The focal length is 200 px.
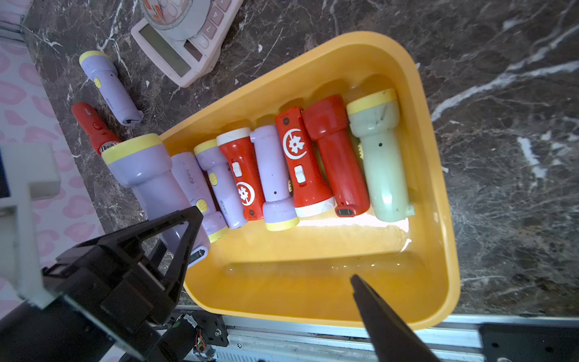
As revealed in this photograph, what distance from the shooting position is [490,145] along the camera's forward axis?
0.204 m

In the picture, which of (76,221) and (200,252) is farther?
(76,221)

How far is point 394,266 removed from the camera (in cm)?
23.6

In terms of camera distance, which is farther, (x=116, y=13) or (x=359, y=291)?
(x=116, y=13)

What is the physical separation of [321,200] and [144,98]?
0.354m

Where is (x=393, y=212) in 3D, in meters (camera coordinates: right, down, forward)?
(0.109, 0.030, 0.202)

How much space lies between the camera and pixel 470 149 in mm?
209

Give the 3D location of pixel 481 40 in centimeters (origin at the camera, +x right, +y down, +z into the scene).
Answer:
(19.8, -13.1, 20.3)

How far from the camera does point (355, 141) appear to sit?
0.226 metres

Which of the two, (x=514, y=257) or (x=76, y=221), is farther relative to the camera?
(x=76, y=221)

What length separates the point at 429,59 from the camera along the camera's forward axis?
217mm

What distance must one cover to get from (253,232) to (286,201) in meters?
0.093

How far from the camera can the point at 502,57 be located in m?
0.198

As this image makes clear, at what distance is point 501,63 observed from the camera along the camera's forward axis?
199mm

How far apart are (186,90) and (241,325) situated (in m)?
0.399

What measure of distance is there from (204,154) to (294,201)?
0.134 meters

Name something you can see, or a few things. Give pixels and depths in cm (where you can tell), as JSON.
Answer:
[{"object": "box", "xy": [313, 281], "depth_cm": 26.8}, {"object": "pale green flashlight", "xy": [379, 163], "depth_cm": 19.9}, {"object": "lilac flashlight", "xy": [147, 175]}, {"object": "pink calculator", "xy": [175, 53], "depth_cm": 29.4}]

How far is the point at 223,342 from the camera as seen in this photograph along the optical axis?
1.342 ft
